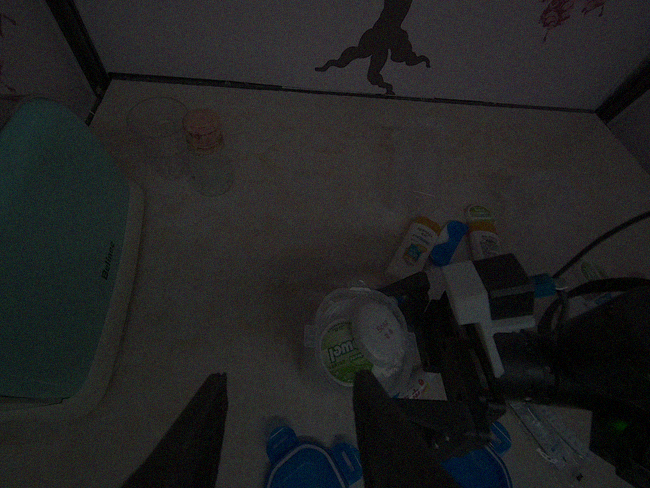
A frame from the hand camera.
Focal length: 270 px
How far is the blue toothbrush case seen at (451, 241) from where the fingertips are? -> Close to 41.5 cm.
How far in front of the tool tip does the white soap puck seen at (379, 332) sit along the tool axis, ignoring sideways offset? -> 9.3 cm in the pointing direction.
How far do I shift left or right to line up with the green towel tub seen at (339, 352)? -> Looks like 4.0 cm to the right.
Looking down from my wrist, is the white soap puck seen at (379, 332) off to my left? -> no
